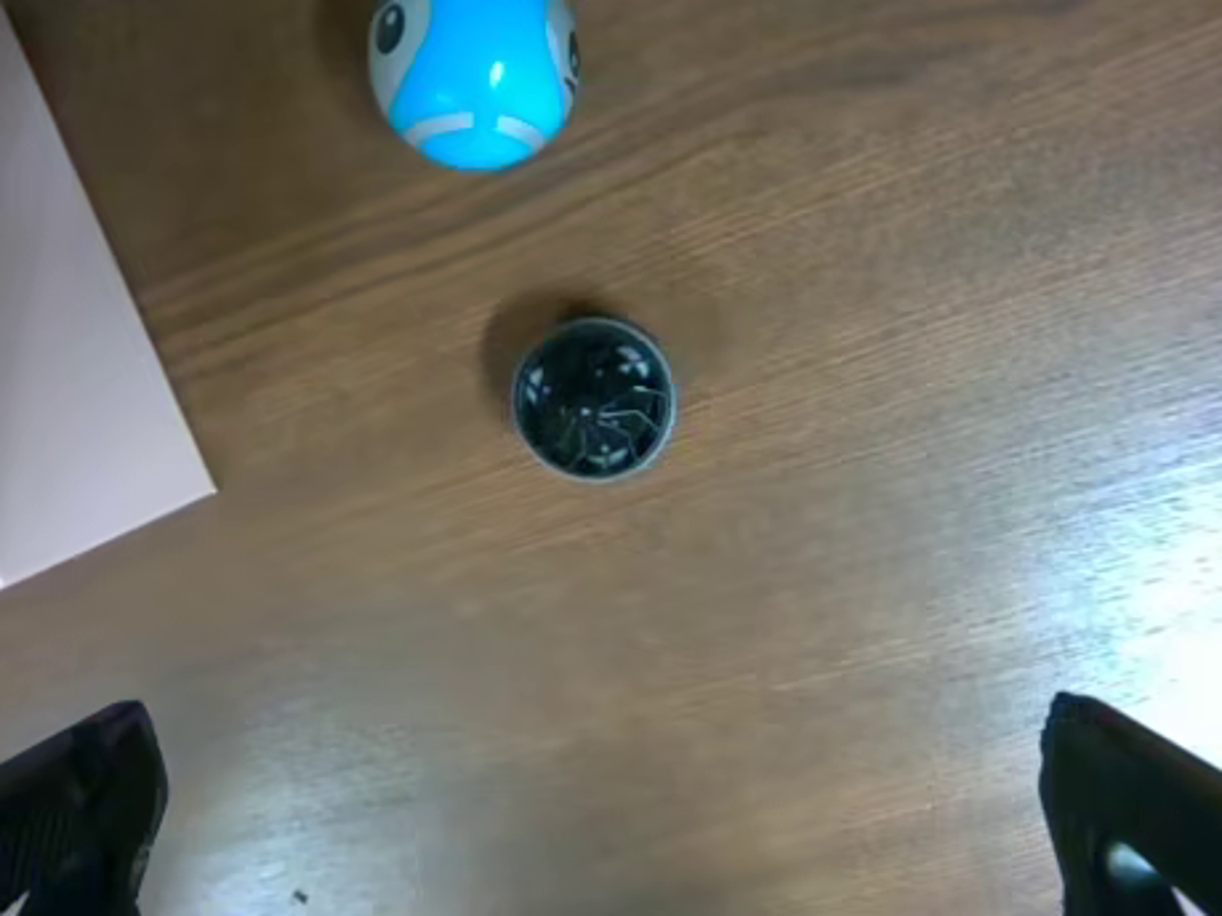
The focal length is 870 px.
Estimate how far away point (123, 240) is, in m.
0.31
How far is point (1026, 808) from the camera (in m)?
0.30
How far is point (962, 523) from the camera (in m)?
0.29
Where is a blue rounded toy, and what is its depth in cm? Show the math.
Position in the image: (469, 41)
Edge pixels: (371, 63), (579, 63)
Size in the image = 579 - 371 = 208 px
True size ≈ 5.7 cm
Depth = focal length · true size / size in the image = 870 · 5.7 / 208 = 23.8 cm
